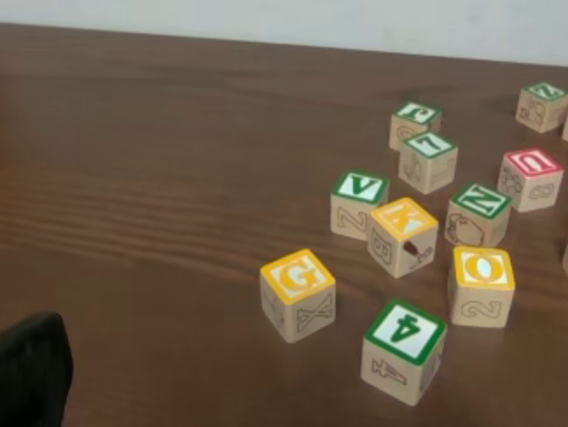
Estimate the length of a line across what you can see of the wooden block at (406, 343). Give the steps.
Physical span ≈ 4.2 cm
Edges: (382, 391), (423, 310)
Apparent span = √((423 - 382)² + (391 - 310)²) = 91 px
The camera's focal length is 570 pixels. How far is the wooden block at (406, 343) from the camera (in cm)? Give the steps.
Distance = focal length · physical span / apparent span = 570 · 4.2 / 91 = 26.3 cm
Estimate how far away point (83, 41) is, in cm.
63.0
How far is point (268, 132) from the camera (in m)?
0.470
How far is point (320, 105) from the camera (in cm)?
51.1
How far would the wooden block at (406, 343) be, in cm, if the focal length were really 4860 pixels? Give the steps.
Distance = focal length · physical span / apparent span = 4860 · 4.2 / 91 = 224.3 cm
